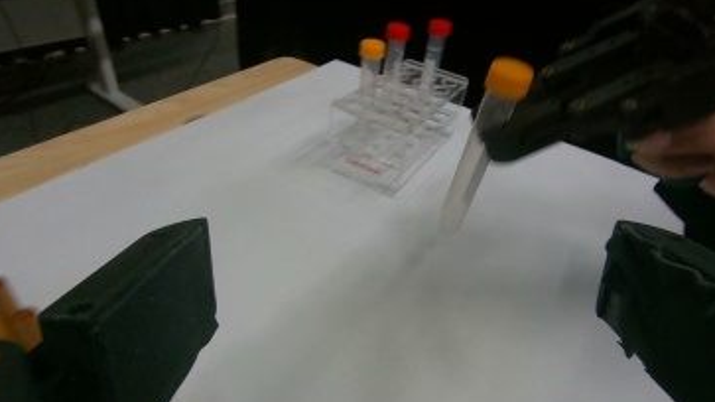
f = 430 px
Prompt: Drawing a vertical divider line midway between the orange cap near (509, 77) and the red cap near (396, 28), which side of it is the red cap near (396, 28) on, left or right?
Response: left

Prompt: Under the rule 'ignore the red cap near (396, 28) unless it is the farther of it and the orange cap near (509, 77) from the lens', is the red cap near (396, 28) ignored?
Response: no

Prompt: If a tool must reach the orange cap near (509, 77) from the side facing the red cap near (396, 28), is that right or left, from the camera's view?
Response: left

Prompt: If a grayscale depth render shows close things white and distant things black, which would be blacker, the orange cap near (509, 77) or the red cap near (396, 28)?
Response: the red cap

